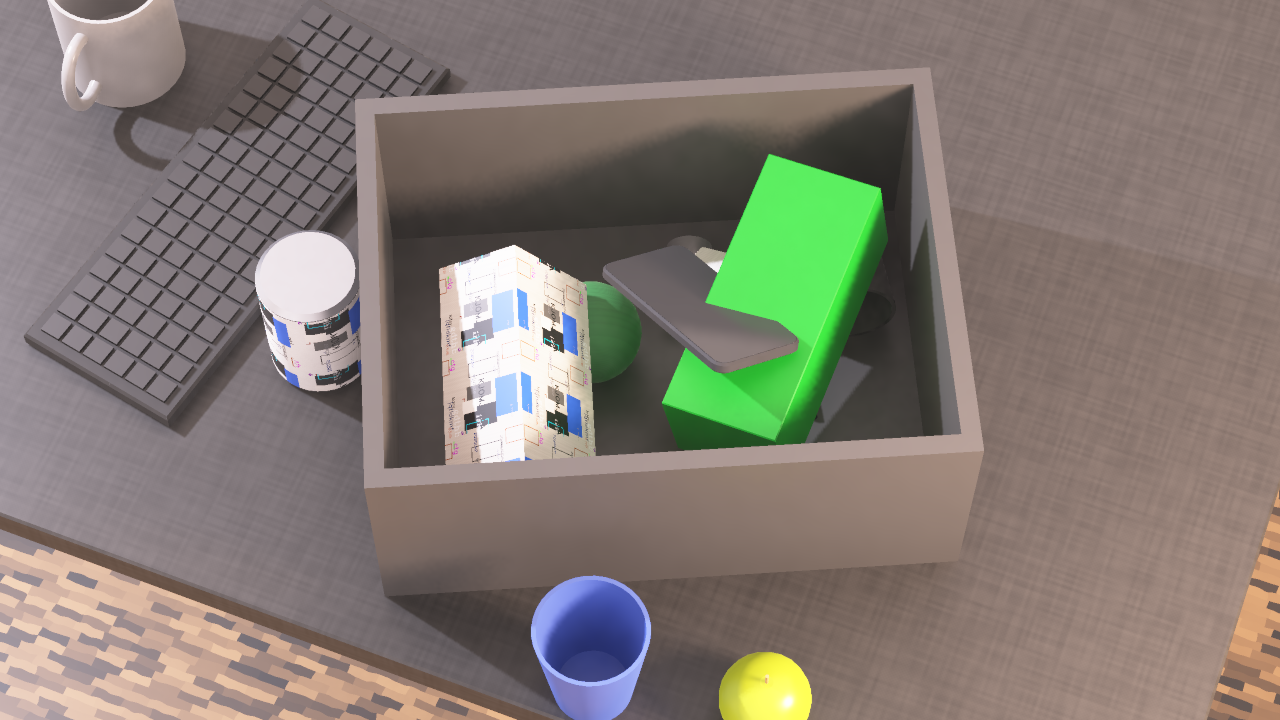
**Report the depth value at the phone at pixel (687, 314).**
1.91 meters.

**Compute the depth of the mug at pixel (118, 50) in camera coordinates.**
2.11 meters.

**How much distance separates the camera from the box at pixel (795, 282)?**
1.92 meters.

**Which is closest to the camera between pixel (661, 235) and pixel (551, 470)?**
Pixel (551, 470).

**Distance from the phone at pixel (687, 314) to the box at pixel (795, 282)?**
0.08 meters.

